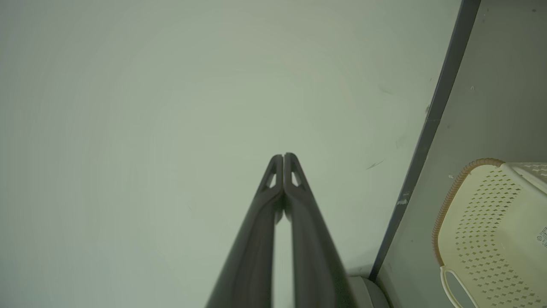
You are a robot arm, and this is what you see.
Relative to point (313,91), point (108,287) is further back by 18 in.
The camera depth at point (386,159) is 26 in.
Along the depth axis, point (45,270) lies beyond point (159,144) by 11 in.
